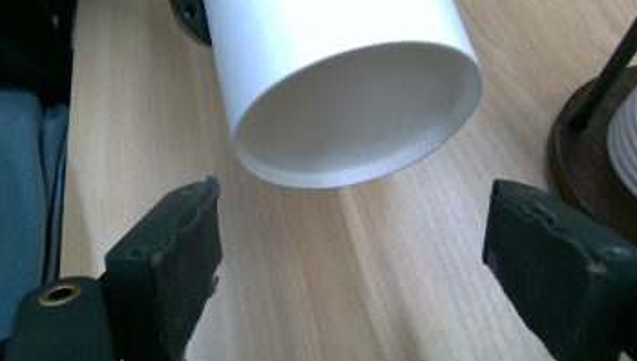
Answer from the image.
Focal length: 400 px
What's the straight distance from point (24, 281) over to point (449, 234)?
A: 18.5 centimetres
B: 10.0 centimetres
A
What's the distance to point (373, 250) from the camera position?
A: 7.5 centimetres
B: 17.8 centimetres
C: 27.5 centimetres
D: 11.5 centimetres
B
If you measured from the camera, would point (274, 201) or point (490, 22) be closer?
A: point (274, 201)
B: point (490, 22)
A
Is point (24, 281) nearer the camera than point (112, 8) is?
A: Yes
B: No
A
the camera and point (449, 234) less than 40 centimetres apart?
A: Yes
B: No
A
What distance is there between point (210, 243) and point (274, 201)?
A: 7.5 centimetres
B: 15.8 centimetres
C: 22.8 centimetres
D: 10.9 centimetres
D
